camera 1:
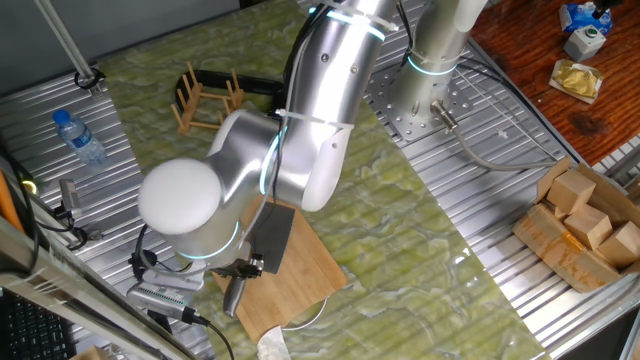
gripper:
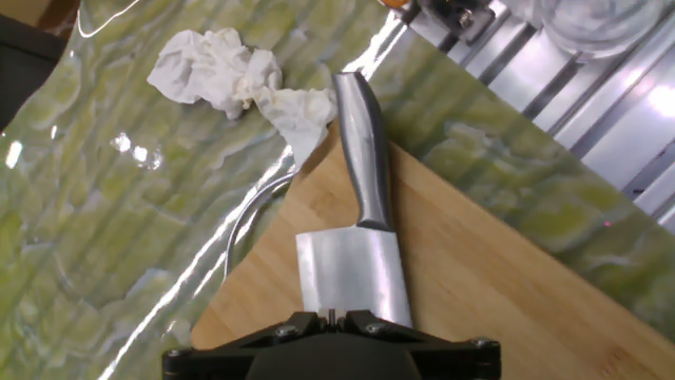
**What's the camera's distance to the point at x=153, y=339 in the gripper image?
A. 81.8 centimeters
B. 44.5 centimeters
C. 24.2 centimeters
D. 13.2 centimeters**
B.

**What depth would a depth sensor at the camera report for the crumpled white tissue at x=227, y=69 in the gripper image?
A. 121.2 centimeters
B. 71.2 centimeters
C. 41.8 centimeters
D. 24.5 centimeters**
C.

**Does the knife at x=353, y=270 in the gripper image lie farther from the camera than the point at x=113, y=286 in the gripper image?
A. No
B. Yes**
A.

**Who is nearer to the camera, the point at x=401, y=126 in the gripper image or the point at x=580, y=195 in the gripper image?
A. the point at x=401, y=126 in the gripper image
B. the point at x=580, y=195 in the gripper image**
B.

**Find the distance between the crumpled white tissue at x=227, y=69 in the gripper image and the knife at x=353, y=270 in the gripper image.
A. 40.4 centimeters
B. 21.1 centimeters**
B.

